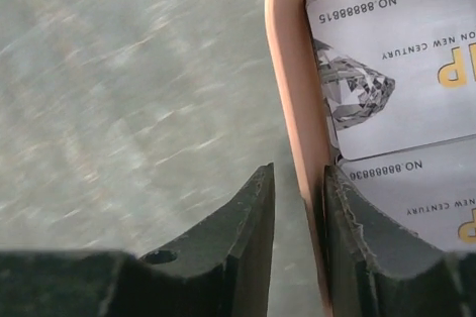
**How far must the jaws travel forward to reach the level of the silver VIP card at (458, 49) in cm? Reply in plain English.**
2.4 cm along the approach axis.

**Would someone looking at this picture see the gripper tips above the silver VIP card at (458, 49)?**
No.

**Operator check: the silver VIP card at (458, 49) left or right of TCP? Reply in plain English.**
Right for the silver VIP card at (458, 49).

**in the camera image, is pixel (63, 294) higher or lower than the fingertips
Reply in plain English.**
Pixel (63, 294) is lower in the camera image.

